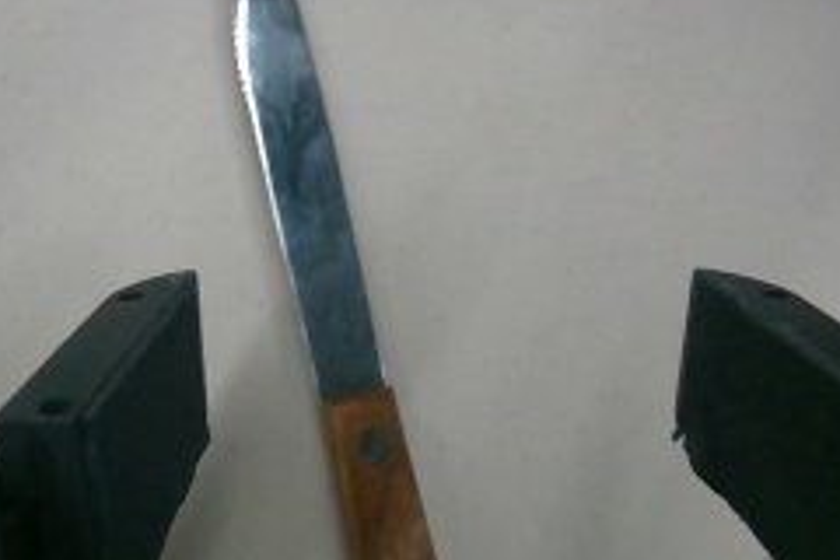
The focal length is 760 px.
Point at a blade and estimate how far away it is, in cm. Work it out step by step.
Location: (278, 78)
Endpoints: (259, 156), (331, 139)
Span in pixels = sqrt((331 - 259)^2 + (156 - 139)^2) = 74 px
True span: about 1.5 cm
Depth = focal length * true span / span in pixels = 760 * 1.5 / 74 = 15.4 cm
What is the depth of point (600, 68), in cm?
18.4
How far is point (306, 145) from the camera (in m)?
0.154
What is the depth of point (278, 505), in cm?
13.4
